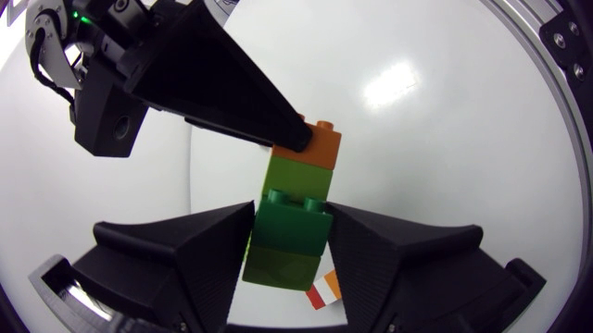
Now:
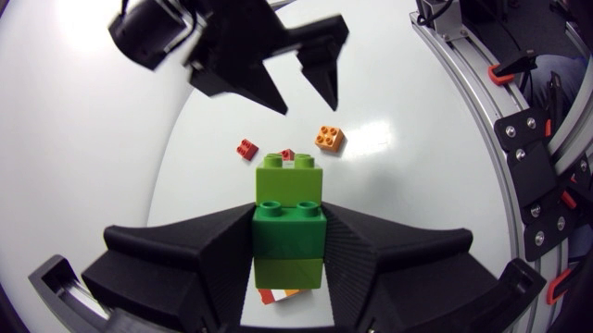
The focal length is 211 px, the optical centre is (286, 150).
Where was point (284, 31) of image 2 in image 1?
out of view
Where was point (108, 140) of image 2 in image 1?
[130, 168]
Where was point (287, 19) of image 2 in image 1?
out of view
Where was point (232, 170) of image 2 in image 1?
[254, 161]
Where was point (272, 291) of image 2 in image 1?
[320, 294]
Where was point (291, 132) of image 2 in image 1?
[302, 101]
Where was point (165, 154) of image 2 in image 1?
[190, 161]
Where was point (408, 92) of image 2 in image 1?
[421, 17]
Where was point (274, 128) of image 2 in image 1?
hidden
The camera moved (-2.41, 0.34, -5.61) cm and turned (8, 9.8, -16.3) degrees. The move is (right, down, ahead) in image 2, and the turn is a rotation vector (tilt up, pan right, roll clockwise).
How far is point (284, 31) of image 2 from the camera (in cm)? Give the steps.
In image 1: out of view, so can't triangulate
Estimated depth ≈ 16.3 cm
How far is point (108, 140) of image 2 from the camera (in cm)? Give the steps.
In image 1: (130, 168)
Lens distortion: too large to triangulate
Estimated depth ≈ 53.2 cm
